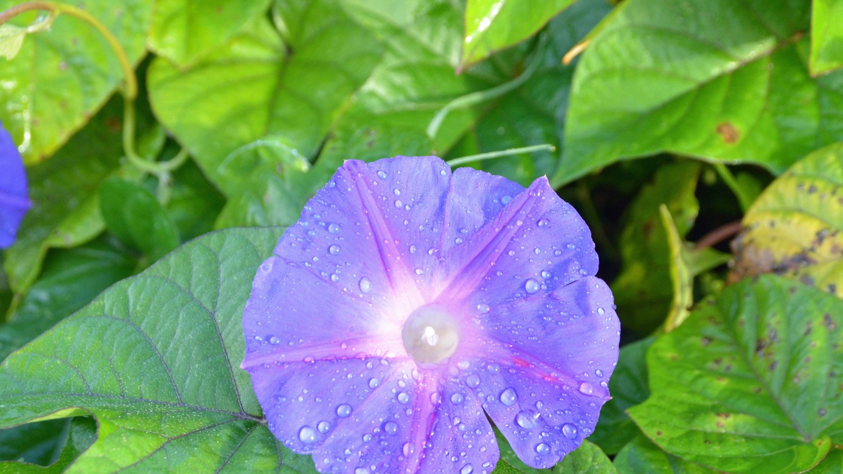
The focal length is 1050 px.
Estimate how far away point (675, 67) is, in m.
0.276
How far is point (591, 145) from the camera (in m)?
0.268
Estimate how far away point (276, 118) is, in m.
0.295
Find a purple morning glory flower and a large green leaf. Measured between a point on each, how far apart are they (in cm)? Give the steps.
Purple morning glory flower: at (431, 331), depth ~ 21.1 cm
Large green leaf: at (788, 379), depth ~ 24.0 cm
Difference in the image plane ~ 8.1 cm
Depth difference = 24.0 - 21.1 = 2.9 cm
Total distance = sqrt(difference in the image plane**2 + depth difference**2) = sqrt(8.1**2 + 2.9**2) = 8.6 cm
